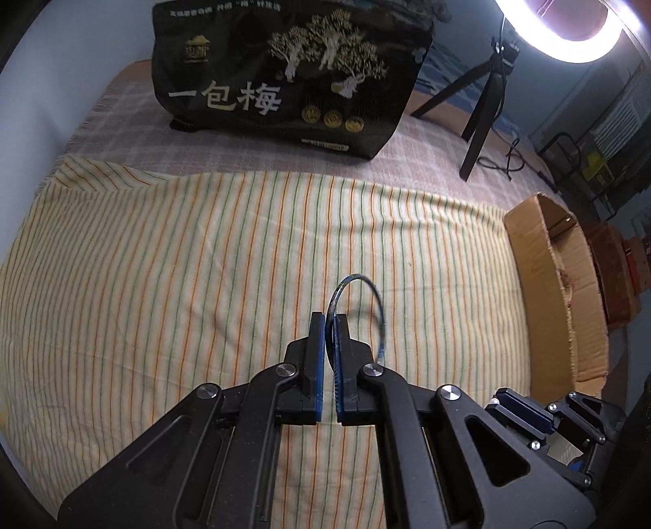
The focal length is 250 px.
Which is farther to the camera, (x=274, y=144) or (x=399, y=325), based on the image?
(x=274, y=144)

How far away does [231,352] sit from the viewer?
0.469ft

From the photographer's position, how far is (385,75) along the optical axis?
16.3 centimetres

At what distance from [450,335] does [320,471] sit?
0.146 m

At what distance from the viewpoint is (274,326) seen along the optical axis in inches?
6.18

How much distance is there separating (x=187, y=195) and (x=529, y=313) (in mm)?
358

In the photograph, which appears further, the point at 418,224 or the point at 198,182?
the point at 418,224

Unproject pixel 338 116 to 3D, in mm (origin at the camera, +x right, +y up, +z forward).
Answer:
(11, 123, 196)

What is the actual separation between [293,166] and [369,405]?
20.2cm

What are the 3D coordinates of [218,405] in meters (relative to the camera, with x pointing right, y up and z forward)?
(-0.033, -0.045, 0.061)

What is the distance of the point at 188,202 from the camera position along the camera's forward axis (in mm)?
173

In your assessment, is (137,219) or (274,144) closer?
(137,219)

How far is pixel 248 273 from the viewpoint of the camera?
0.548 feet

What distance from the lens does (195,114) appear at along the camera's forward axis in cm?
19.2

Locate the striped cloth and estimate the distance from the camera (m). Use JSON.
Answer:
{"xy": [183, 252], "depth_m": 0.159}

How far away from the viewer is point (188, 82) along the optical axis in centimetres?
16.1

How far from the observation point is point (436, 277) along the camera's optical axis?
203 millimetres

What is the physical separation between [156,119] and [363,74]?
0.231 meters
